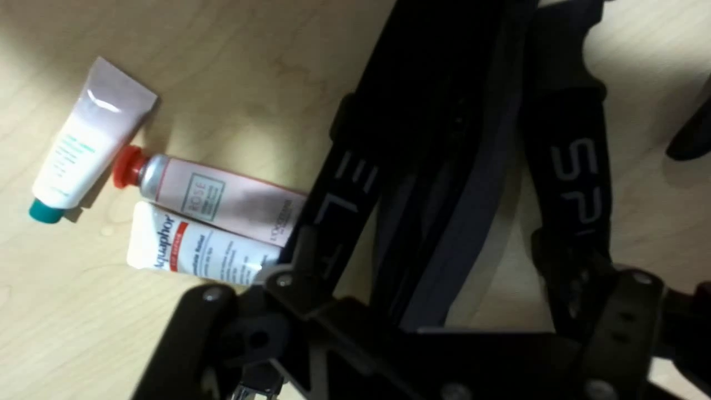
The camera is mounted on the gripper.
- In the real world, how long is the white tube at (114, 103), in millimeters? Leave out the unit.
= 68
- What's your best estimate of how long the red cap at (131, 160) is, in millimeters? Leave out the unit.
= 17
